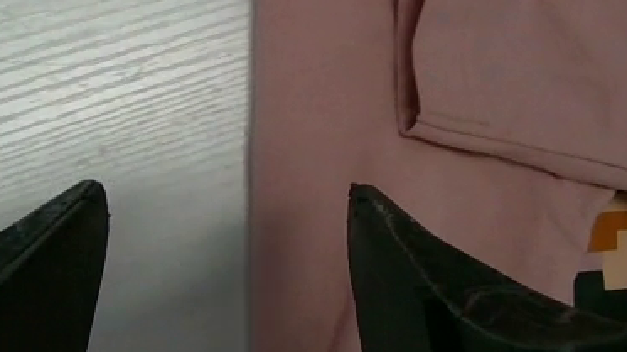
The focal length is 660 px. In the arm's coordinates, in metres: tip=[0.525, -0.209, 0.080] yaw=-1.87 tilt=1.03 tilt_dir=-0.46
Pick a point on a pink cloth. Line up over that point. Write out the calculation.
Pink cloth: pixel (413, 4)
Going straight down, the gripper lands at: (184, 200)
Gap right in the picture: about 0.069 m
Gap up in the picture: about 0.063 m
Picture right, in the arm's axes = (cos(yaw), sin(yaw)) = (cos(-1.87), sin(-1.87)) = (-0.295, -0.956)
Picture up, in the arm's axes = (-sin(yaw), cos(yaw)) = (0.956, -0.295)
Move = gap right * picture right + gap up * picture up = 0.069 * (-0.295, -0.956) + 0.063 * (0.956, -0.295) = (0.040, -0.085) m
Target = tip + move = (0.525, -0.209) + (0.040, -0.085) = (0.565, -0.294) m
Distance to move = sqrt(0.040^2 + (-0.085)^2) = 0.094 m
Lined up before moving (within 0.02 m)? 0.094 >= 0.02, so no
